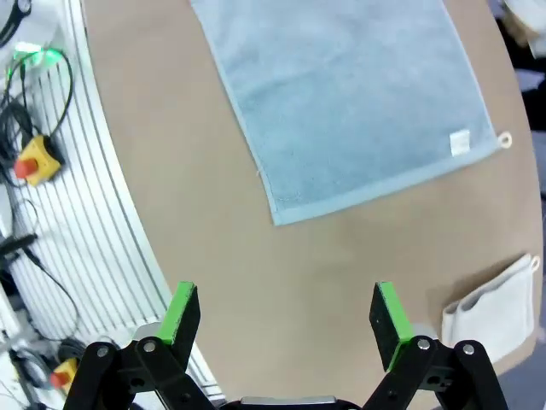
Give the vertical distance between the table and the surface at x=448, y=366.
12.1 inches
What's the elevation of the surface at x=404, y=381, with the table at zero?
12.4 inches
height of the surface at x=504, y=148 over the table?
0.0 inches
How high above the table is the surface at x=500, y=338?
0.7 inches
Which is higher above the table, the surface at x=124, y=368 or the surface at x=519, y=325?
the surface at x=124, y=368
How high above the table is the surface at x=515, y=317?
0.7 inches
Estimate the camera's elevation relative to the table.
15.0 inches
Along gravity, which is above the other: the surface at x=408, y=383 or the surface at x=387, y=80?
the surface at x=408, y=383
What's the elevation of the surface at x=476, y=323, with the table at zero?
0.9 inches
